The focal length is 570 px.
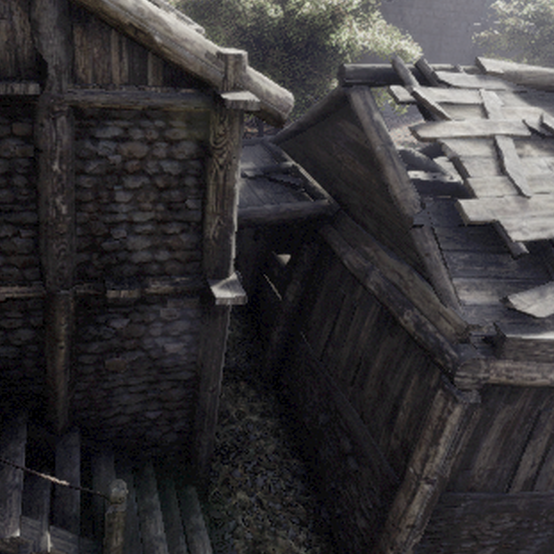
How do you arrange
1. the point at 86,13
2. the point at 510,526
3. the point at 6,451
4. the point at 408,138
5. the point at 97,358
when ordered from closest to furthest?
the point at 86,13, the point at 6,451, the point at 97,358, the point at 510,526, the point at 408,138

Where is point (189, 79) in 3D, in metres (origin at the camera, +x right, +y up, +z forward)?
(-1.21, 2.73, 7.47)

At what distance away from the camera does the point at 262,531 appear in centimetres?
1127

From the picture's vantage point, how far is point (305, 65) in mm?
17025

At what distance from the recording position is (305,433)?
12.7m

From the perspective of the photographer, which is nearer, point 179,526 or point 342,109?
point 179,526

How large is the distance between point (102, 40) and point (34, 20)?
868 millimetres

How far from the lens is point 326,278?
12.2 meters

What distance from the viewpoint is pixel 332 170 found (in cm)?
1227

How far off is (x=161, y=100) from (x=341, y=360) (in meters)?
6.33

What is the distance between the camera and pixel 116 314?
8.75 meters

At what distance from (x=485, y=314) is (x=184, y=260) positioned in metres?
4.48

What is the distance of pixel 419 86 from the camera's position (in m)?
10.3

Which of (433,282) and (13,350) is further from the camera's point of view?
(433,282)

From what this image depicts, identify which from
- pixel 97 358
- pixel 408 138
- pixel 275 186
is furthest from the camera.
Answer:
pixel 408 138

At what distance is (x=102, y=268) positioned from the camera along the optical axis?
27.1ft

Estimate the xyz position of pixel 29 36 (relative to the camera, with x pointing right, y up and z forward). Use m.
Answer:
(-3.07, 2.99, 6.41)

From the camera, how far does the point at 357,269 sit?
35.9 feet

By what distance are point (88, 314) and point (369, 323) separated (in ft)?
16.1

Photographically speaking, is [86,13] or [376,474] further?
[376,474]

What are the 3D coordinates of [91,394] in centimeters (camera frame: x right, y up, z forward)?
(-310, -191, 933)

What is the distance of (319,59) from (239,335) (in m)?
8.97

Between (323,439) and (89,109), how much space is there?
7988 mm
